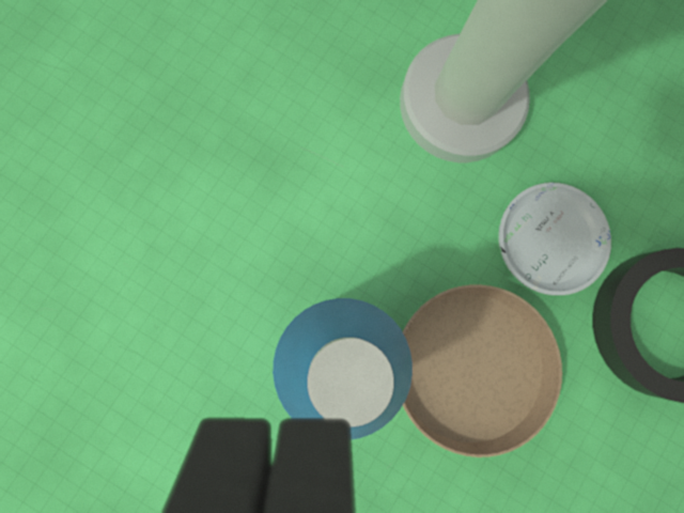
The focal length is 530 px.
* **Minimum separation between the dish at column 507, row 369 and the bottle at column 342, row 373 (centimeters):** 0.7
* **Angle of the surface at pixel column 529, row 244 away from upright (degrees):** 90
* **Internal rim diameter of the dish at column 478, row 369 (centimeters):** 10.7
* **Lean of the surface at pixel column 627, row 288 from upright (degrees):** 90
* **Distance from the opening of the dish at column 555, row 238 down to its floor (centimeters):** 0.9
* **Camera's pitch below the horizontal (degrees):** 83
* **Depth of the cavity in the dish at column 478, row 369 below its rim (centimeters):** 1.9
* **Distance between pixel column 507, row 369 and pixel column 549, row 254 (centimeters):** 8.7
